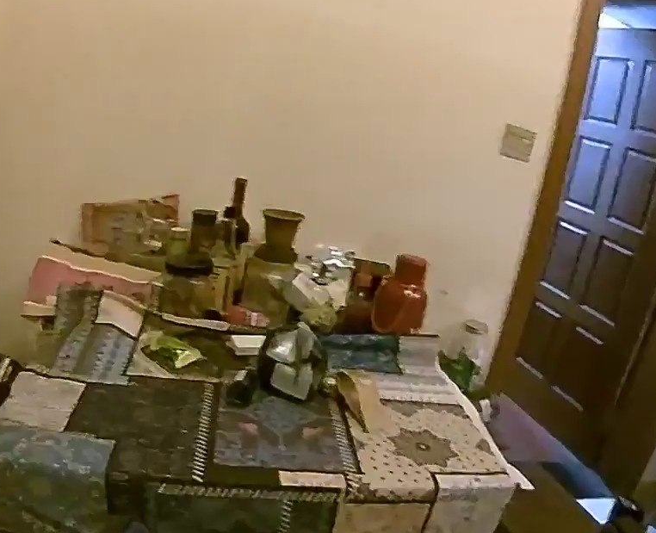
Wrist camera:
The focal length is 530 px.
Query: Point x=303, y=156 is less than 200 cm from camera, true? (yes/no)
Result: yes
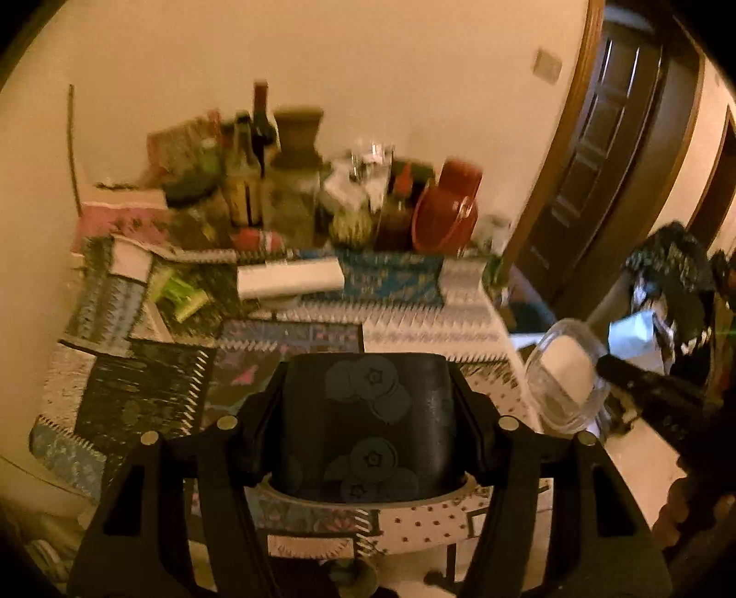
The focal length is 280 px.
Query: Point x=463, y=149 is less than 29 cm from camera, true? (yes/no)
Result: no
